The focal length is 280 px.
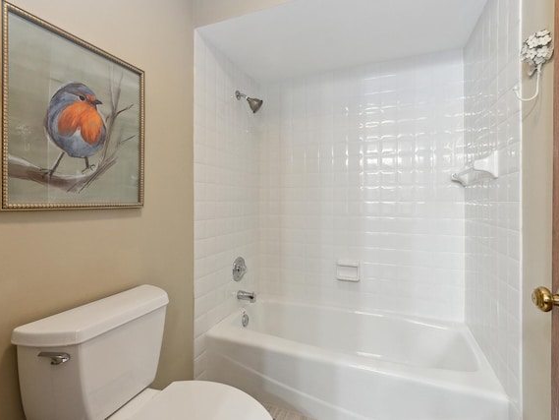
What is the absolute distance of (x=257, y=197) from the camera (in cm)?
227

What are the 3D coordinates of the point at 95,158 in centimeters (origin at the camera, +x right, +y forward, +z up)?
(-67, 103, 19)

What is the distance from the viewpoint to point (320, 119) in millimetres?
2095

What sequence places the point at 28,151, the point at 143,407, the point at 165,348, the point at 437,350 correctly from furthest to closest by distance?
the point at 437,350
the point at 165,348
the point at 143,407
the point at 28,151

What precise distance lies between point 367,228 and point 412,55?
116 cm

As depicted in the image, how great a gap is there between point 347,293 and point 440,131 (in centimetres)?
125

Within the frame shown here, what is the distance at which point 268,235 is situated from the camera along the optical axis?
227 cm

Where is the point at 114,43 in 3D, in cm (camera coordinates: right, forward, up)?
(-65, 110, 65)

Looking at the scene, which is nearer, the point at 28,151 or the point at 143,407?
the point at 28,151

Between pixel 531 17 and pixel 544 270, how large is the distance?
0.83 meters

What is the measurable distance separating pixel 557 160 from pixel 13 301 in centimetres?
150

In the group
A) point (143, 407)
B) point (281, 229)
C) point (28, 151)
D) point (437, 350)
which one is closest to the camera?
point (28, 151)

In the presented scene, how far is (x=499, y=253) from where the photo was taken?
47.1 inches

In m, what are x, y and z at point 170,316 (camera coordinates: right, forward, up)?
(-0.54, 1.39, -0.53)

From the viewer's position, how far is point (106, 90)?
107 centimetres

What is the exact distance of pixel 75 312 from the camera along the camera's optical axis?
909 mm

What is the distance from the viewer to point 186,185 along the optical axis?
4.93ft

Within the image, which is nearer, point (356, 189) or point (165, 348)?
point (165, 348)

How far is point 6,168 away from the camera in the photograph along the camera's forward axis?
781mm

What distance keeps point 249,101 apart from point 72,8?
1.09 m

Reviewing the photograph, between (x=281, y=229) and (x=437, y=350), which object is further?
(x=281, y=229)

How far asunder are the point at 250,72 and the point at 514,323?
6.72 ft

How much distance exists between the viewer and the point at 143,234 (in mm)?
1250
